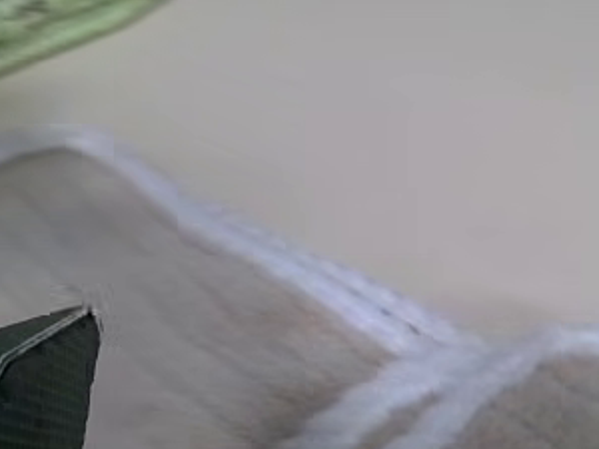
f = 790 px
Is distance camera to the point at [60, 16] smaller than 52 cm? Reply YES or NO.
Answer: YES.
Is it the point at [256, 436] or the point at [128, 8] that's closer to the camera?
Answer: The point at [256, 436] is closer.
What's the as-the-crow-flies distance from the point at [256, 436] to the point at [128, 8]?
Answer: approx 31.2 cm
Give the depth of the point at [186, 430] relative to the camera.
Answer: It's about 17.4 cm away.
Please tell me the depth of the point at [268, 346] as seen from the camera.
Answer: Estimated at 19.3 cm.
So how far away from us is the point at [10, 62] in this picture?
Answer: 38.6 cm from the camera.
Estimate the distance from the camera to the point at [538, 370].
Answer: Approximately 17.2 cm.
